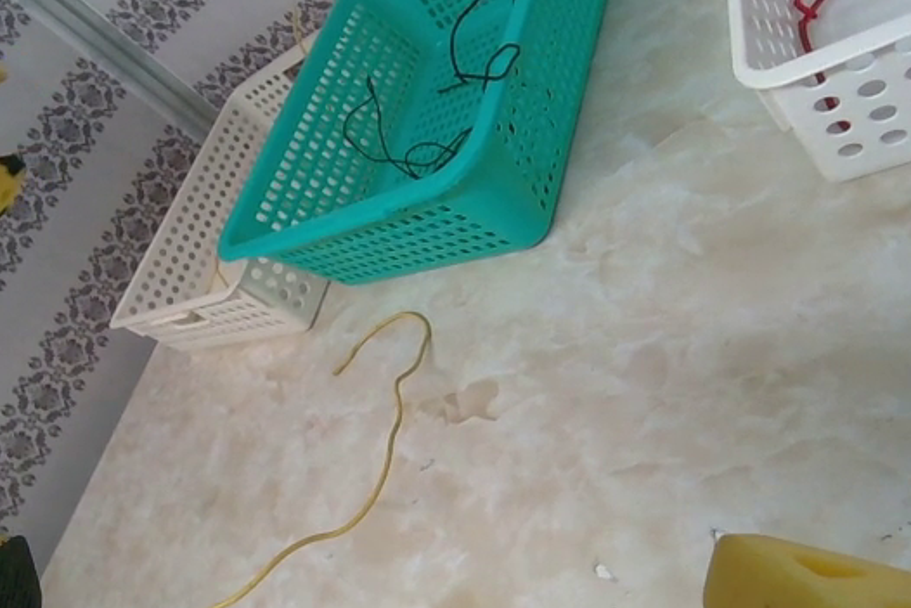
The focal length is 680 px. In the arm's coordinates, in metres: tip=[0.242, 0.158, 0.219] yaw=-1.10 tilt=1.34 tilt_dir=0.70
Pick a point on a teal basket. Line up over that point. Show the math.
Teal basket: at (342, 217)
Going straight down, the gripper lands: below the image
Offset right in the image ≈ -0.111 m
Offset up in the image ≈ 0.278 m
Image right, in the arm's axes = (cos(yaw), sin(yaw)) = (cos(-1.10), sin(-1.10)) = (0.454, -0.891)
Image up, in the arm's axes = (-sin(yaw), cos(yaw)) = (0.891, 0.454)
Move = offset right × image right + offset up × image up = -0.111 × (0.454, -0.891) + 0.278 × (0.891, 0.454) = (0.197, 0.225) m
Target = tip + move = (0.242, 0.158) + (0.197, 0.225) = (0.439, 0.383) m
Distance to move = √(0.197² + 0.225²) = 0.299 m
Lined up before moving (within 0.02 m)? 0.299 ≥ 0.02, so no
